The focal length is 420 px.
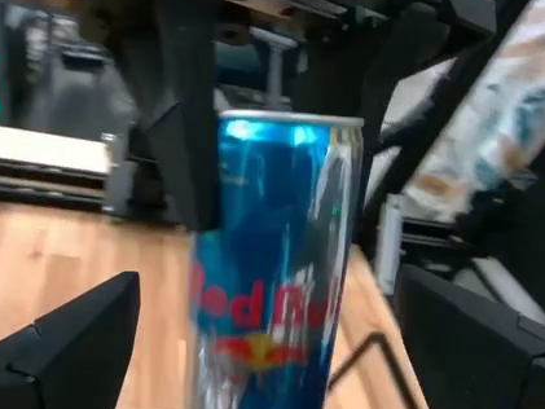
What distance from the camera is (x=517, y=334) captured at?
0.240 ft

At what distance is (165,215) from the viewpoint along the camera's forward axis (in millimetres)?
604

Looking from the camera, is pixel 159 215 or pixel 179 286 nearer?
pixel 179 286

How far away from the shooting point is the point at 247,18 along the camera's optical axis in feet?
0.542

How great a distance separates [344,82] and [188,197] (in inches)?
3.20

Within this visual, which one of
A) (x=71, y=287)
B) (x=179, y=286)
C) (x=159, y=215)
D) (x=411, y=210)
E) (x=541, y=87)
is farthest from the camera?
(x=541, y=87)

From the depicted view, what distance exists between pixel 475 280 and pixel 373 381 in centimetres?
39.1

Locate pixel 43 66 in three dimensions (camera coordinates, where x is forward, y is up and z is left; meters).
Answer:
(2.272, 0.794, 1.312)

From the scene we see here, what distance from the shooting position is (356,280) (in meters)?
0.674

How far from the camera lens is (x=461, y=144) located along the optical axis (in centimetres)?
275.7

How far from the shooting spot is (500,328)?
76 millimetres

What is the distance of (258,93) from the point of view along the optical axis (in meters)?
2.289

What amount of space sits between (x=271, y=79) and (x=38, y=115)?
1.229m

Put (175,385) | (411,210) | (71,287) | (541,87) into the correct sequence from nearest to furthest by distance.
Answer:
1. (175,385)
2. (71,287)
3. (411,210)
4. (541,87)

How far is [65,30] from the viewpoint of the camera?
2.381 metres

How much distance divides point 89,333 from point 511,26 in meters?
0.615

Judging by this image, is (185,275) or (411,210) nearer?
(185,275)

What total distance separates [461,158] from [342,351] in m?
2.462

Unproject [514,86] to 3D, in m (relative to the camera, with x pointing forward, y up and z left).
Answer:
(2.453, 0.639, -1.297)

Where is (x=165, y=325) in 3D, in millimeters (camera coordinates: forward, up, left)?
(483, -144, 128)

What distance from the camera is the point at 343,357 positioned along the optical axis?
544mm

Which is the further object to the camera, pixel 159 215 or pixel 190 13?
pixel 159 215

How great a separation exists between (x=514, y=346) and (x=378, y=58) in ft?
0.387
